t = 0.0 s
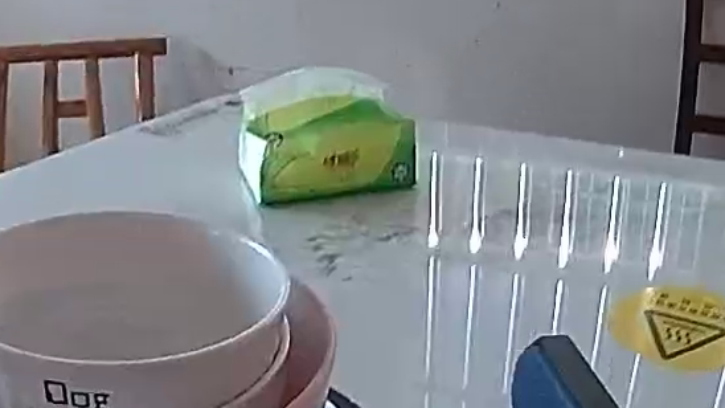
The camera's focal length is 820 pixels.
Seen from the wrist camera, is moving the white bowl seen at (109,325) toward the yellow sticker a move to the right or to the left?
right
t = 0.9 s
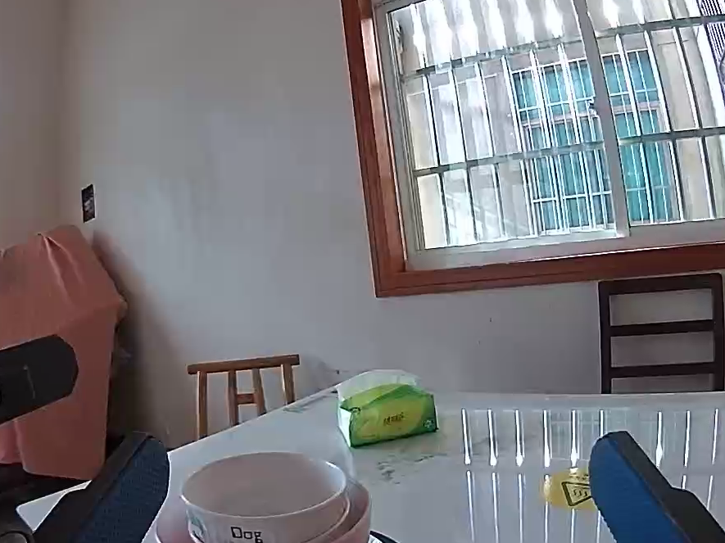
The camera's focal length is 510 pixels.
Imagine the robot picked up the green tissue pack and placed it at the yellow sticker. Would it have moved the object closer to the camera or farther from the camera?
closer
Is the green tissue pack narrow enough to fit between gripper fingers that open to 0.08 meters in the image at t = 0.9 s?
Nope
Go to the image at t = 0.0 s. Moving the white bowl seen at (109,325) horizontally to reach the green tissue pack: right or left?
right
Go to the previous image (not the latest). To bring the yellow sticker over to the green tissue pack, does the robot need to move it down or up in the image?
up
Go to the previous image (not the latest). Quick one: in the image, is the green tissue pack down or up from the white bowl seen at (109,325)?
up
